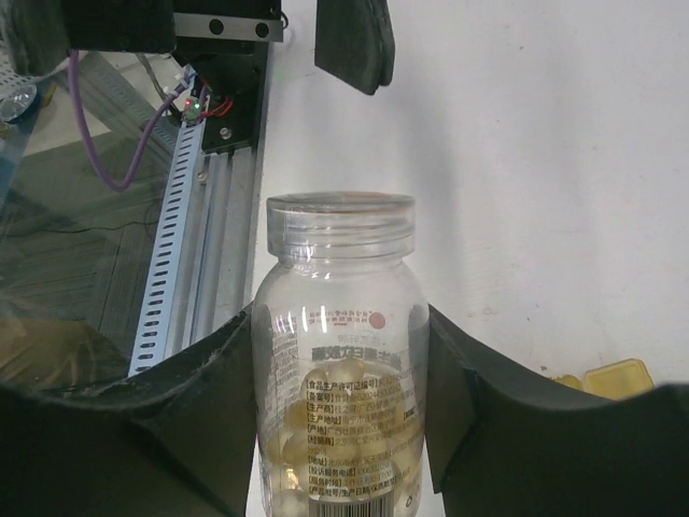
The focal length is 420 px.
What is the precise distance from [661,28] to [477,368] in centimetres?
43.3

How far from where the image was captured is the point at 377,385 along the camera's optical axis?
101 mm

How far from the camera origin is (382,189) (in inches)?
15.18

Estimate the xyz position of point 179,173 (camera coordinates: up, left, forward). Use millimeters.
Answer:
(102, 195, 488)

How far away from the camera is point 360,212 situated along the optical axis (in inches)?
3.76

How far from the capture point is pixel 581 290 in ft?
0.975

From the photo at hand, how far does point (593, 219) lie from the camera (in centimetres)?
31.5

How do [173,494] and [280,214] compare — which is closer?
[173,494]

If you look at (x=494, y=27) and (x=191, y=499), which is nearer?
(x=191, y=499)

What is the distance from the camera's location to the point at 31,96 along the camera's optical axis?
650 mm

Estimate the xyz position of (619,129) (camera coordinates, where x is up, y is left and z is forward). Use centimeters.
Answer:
(10.7, -22.2, 33.7)

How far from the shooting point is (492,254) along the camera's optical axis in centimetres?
32.9

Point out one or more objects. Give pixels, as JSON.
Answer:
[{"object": "clear pill bottle", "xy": [339, 366]}]

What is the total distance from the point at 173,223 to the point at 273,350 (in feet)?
1.299

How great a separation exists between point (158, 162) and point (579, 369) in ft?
1.634

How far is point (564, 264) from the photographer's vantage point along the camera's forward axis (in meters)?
0.308

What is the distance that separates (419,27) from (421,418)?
18.07 inches

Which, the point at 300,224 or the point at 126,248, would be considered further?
the point at 126,248
